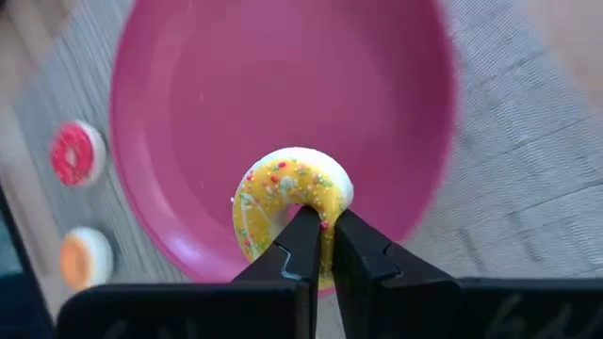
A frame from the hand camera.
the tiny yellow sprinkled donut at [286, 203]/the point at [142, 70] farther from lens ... The point at [142, 70].
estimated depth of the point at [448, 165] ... 14.2 centimetres.
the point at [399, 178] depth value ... 14.2 centimetres.
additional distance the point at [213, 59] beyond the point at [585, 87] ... 6.6 centimetres.
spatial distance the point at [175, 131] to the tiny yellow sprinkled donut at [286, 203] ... 12.8 centimetres.
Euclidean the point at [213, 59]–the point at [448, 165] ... 14.5 centimetres.
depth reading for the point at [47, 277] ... 29.2 centimetres.
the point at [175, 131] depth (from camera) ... 19.6 centimetres.
